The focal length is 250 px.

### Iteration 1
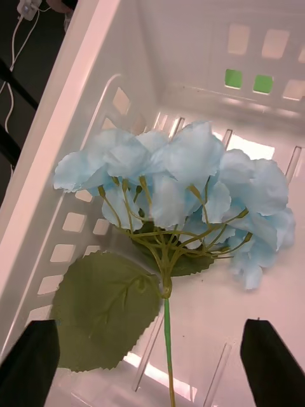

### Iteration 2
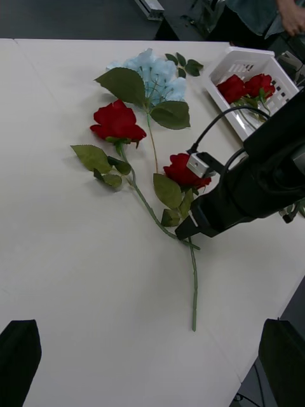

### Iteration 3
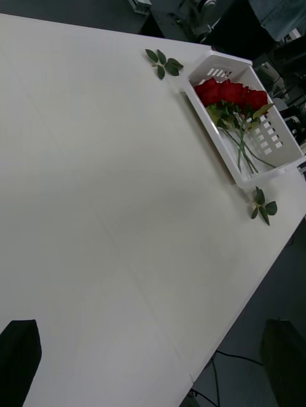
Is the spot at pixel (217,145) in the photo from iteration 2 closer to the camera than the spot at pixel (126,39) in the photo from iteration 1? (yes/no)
No.
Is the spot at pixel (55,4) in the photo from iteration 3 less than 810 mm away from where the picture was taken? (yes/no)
No.
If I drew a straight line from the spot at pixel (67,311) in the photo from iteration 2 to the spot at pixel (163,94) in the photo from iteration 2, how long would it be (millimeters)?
About 456 mm.
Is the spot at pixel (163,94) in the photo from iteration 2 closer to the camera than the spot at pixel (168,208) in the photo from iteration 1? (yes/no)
No.
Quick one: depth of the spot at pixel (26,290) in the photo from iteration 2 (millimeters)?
About 309 mm.
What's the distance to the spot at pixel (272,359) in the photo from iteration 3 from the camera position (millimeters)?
About 94 mm.
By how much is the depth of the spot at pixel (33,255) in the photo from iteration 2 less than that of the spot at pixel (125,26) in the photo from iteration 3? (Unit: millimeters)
1758 mm.
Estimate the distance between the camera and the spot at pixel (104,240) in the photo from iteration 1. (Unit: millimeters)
About 235 mm.
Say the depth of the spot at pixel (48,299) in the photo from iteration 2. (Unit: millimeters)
About 315 mm.
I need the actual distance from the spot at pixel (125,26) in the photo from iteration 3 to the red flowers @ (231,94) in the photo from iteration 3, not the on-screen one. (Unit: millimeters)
About 1854 mm.
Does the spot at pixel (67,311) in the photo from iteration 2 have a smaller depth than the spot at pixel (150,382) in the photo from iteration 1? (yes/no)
No.
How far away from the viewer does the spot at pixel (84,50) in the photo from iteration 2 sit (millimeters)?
About 556 mm.
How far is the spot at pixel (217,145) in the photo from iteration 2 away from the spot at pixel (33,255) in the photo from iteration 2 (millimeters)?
About 486 mm.
